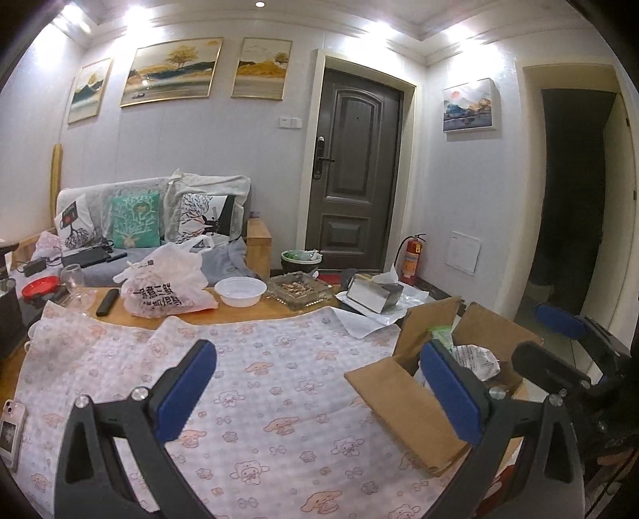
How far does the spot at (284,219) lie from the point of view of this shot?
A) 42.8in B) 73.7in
B) 73.7in
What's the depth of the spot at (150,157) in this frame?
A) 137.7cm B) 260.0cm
A) 137.7cm
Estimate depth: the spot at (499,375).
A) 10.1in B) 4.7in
A) 10.1in
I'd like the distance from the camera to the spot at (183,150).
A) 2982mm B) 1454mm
B) 1454mm
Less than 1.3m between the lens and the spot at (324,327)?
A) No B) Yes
B) Yes
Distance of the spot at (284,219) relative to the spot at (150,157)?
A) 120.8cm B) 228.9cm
A) 120.8cm
